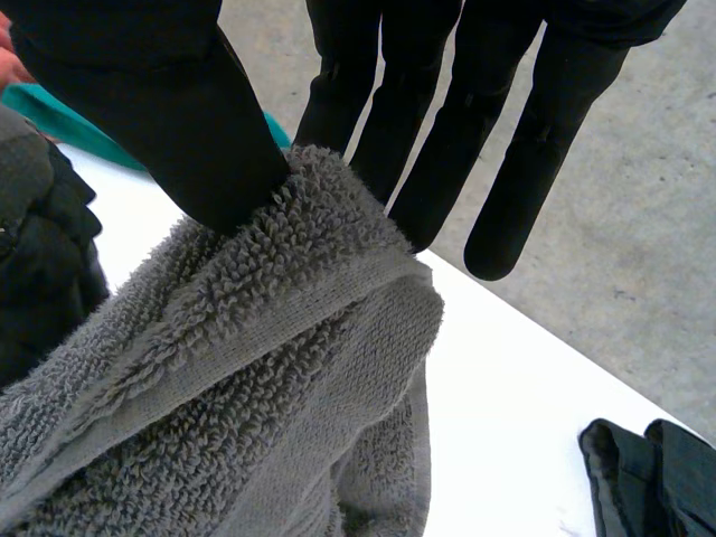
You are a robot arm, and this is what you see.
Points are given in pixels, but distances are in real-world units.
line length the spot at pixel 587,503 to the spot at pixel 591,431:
0.081 metres
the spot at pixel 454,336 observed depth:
0.524 metres
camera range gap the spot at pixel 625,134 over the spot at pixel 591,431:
0.156 metres
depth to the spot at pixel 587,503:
0.368 metres
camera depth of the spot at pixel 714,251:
0.571 metres
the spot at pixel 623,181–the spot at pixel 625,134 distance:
0.062 metres
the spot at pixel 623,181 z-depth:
0.598 metres
